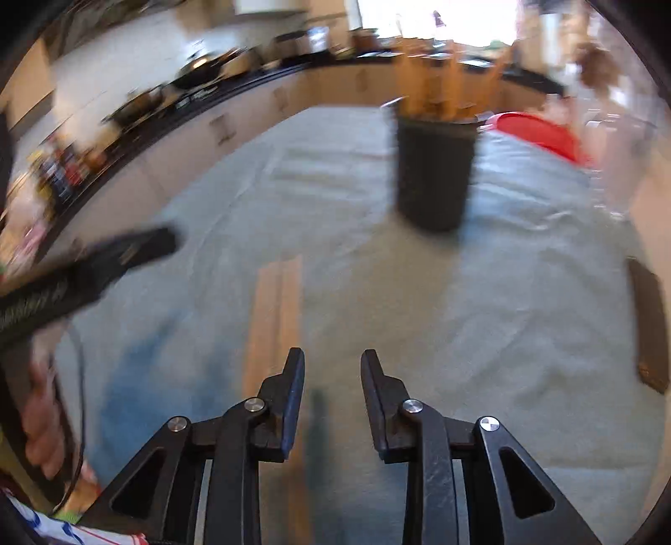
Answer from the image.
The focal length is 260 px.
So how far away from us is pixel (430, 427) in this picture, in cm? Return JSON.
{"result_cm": 6.3}
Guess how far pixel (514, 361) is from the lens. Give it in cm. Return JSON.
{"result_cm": 13.3}
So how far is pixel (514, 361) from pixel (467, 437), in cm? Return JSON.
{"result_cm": 10.7}
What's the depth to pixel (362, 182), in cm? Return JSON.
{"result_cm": 26.3}
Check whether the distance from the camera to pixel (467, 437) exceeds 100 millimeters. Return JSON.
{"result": false}
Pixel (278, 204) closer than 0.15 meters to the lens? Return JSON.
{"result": false}
